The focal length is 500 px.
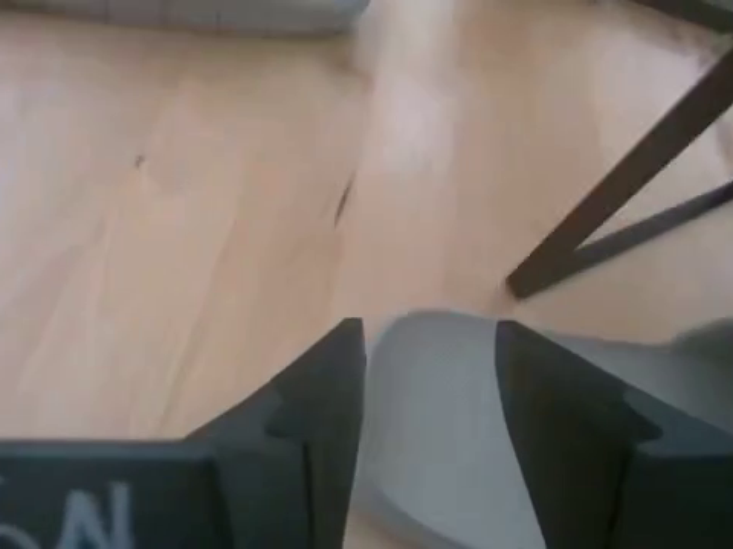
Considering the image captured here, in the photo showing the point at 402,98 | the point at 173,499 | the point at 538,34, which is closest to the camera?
the point at 173,499

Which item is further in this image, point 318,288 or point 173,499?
point 318,288

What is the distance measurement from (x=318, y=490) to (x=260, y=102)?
0.705ft

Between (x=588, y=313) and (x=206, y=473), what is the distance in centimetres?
22.2

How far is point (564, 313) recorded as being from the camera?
0.738 feet

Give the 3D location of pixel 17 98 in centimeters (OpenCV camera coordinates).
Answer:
(-14.9, -7.5, 21.5)

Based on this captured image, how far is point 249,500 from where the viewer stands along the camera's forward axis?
0.048 metres

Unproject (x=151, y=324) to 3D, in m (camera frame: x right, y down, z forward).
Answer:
(-0.076, 0.018, 0.179)

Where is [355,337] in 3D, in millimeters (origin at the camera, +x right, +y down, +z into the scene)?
(-2, 13, 102)

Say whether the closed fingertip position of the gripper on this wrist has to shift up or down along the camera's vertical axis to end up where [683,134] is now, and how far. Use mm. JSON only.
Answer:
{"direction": "up", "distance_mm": 59}

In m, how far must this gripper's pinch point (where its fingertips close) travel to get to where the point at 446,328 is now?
0.084

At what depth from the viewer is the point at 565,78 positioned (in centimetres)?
32.4

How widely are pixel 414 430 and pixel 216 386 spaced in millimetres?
70

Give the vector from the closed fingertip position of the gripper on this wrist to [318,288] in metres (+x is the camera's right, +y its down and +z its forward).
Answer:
(-0.033, -0.012, 0.093)

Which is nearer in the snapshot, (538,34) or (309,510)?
(309,510)

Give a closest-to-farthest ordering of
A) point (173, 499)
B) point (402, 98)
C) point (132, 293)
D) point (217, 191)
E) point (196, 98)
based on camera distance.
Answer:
point (173, 499), point (132, 293), point (217, 191), point (196, 98), point (402, 98)

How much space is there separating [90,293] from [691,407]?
222 millimetres

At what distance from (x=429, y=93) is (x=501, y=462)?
20.2 centimetres

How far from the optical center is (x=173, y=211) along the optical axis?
0.204 meters

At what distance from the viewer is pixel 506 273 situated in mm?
229

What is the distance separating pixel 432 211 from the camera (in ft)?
0.780

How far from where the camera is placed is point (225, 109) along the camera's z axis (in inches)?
9.43

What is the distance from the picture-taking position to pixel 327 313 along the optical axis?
19.7 centimetres

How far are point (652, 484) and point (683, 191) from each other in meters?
0.297

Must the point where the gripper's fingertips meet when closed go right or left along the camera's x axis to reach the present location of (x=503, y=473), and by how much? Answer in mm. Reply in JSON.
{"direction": "right", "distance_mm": 33}

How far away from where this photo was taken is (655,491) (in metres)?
0.052

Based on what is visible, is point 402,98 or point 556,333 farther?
point 402,98
